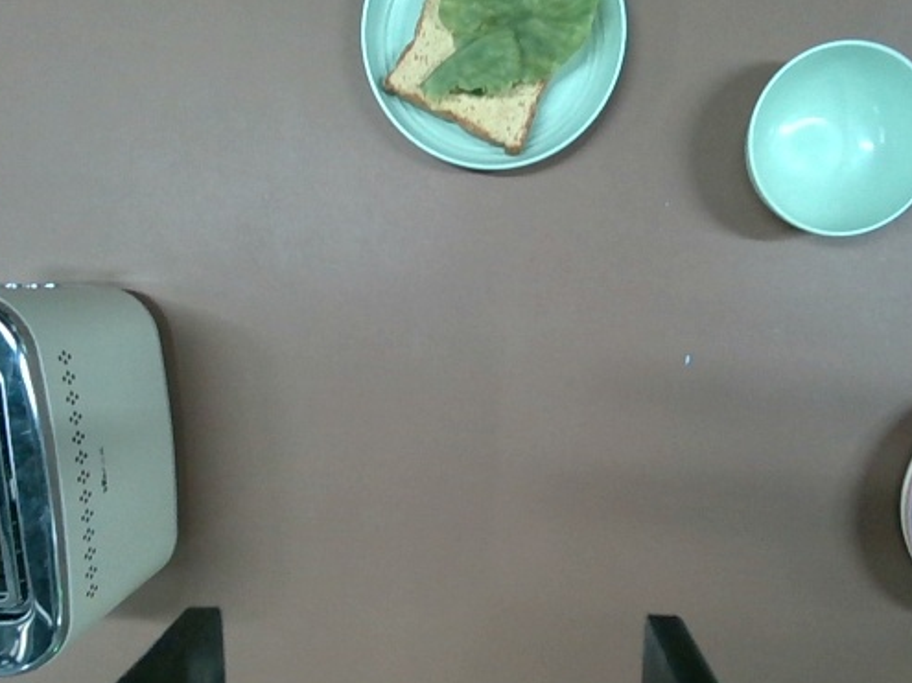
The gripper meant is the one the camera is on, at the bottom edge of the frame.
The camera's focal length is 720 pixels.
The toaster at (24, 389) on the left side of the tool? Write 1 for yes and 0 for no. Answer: 1
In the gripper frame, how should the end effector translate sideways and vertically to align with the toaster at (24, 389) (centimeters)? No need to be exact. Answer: left: 26 / up: 4
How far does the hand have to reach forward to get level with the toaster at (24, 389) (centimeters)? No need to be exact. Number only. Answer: 27
